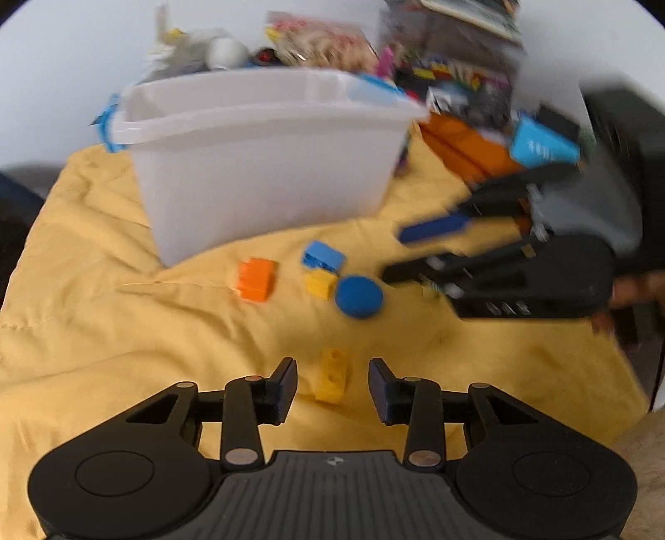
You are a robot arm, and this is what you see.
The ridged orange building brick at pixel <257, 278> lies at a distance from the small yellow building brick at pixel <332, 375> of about 9.1 centimetres.
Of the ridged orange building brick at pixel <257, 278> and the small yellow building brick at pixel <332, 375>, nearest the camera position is the small yellow building brick.
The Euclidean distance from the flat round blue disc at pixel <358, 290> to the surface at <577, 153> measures 35.9 centimetres.
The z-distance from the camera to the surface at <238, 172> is 20.6 centimetres.
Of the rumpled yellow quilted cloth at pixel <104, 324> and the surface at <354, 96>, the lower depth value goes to the rumpled yellow quilted cloth at pixel <104, 324>.
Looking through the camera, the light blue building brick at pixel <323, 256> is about 25.4 centimetres away.
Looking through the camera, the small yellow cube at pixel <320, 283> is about 23.6 centimetres away.
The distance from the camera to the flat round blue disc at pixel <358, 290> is 24.1 centimetres.
